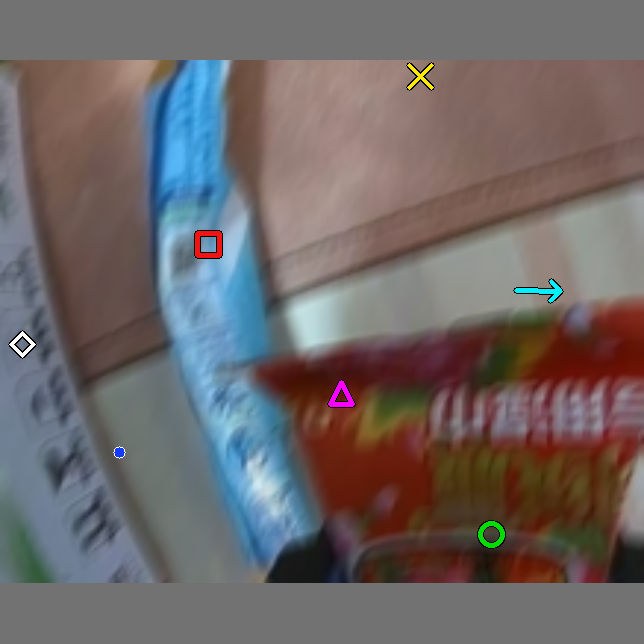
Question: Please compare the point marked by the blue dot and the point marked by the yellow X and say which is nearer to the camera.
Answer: point marked by the yellow X

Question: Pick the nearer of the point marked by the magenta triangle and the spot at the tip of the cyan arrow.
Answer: point marked by the magenta triangle

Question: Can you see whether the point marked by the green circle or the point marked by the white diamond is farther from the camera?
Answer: point marked by the white diamond

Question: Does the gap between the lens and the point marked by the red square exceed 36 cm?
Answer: No.

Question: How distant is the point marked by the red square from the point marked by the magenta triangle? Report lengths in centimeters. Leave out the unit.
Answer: 7.8

